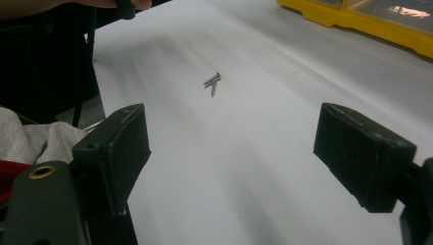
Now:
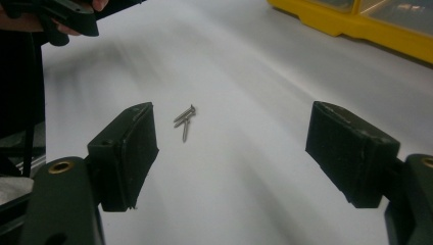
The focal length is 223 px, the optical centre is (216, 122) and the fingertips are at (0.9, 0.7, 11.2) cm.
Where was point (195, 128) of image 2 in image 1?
[221, 89]
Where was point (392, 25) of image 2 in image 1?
[371, 16]
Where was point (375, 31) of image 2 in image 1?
[359, 21]
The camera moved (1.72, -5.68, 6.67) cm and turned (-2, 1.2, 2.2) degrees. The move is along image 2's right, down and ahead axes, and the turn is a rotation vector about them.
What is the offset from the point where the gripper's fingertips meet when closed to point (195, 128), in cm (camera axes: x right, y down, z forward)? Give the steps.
Match in image 1: (221, 89)
Lens distortion: small
With the camera's turn undone = (221, 89) rotated by (2, -1.2, -2.2) degrees = (215, 81)
Shift in y = 81 - 128 = -47 px
Pixels from centre = 81 - 122 = -41 px
Depth = (focal length * move down - pixels from centre * move ahead) / shift = (223 * (-5.68) - (-41) * 6.67) / (-47) = (-1266.64 - (-273.47)) / (-47) = -993.17 / (-47) = 21.1 cm
Right of the camera = (x - centre x) * depth / focal length = (195 - 216) * 21.1 / 223 = -2.0 cm
Down from the camera = (y - centre y) * depth / focal length = (128 - 122) * 21.1 / 223 = 0.6 cm
Offset = (right, down, depth) - fingertips = (-2.0, 0.6, 21.1) - (0.9, 0.7, 11.2) = (-2.9, -0.1, 9.9) cm
Between the fingers? no
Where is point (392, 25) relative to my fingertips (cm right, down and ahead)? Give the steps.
Match in image 1: (371, 16)
Lens distortion: small
With the camera's turn undone = (371, 16) rotated by (2, -1.2, -2.2) degrees = (363, 2)
Shift in x = 363 - 392 = -29 px
Pixels from centre = 363 - 216 = 147 px
Depth = (focal length * move right - pixels from centre * move ahead) / shift = (223 * 1.72 - 147 * 6.67) / (-29) = (383.56 - 980.49) / (-29) = -596.93 / (-29) = 20.6 cm
Right of the camera: about 16.5 cm
Down from the camera: about -9.1 cm
Offset = (right, down, depth) - fingertips = (16.5, -9.1, 20.6) - (0.9, 0.7, 11.2) = (15.6, -9.8, 9.4) cm
Between the fingers? no
